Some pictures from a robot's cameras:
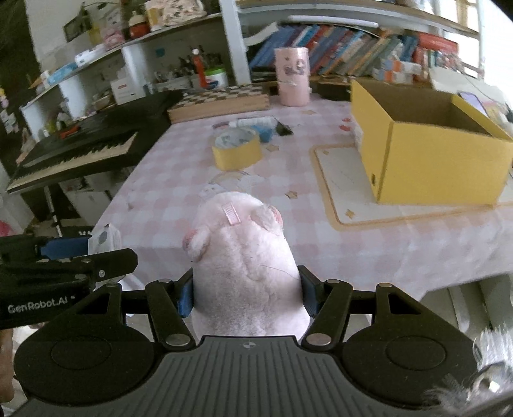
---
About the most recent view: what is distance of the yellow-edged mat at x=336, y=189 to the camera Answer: Approx. 12.6 inches.
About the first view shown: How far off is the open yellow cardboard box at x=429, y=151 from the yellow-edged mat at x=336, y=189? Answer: Approx. 5.6 inches.
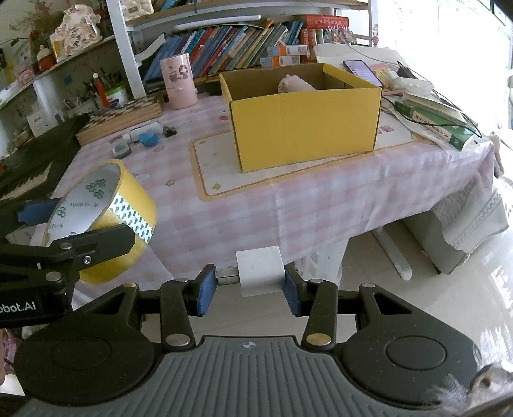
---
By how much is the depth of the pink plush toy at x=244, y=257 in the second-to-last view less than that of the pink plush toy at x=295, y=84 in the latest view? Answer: 12.7 inches.
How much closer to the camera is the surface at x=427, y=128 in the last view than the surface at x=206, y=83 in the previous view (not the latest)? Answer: 11.7 inches.
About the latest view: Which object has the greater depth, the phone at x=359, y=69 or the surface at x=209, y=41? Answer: The surface at x=209, y=41.
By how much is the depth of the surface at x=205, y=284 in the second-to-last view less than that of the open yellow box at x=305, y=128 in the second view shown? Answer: 8.9 inches.
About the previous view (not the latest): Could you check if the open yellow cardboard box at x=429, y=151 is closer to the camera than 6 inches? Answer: Nope.
